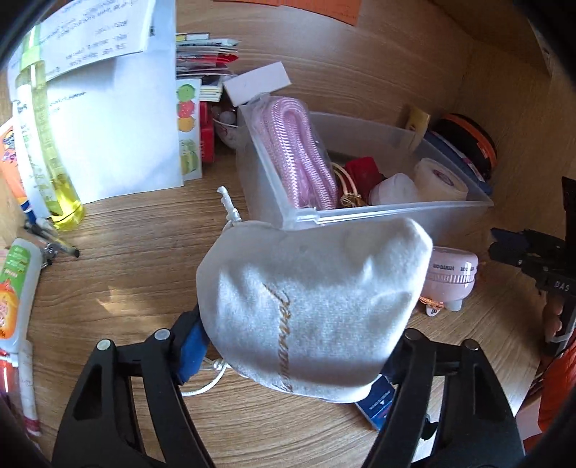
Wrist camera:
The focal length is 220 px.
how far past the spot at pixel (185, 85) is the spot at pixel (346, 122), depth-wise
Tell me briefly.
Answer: Looks like 7.6 cm.
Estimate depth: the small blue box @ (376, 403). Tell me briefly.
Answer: I'd say 9.6 cm.
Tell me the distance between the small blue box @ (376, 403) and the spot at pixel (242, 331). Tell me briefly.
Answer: approx 9.8 cm
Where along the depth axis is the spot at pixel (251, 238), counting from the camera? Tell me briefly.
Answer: 9.0 cm from the camera.
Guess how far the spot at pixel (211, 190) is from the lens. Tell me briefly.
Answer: Around 21.6 cm.
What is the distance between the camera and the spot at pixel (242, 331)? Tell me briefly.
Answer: That's 7.7 cm.
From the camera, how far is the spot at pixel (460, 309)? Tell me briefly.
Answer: 15.9 cm or so.
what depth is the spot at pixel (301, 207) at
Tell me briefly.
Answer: Estimated at 15.3 cm.
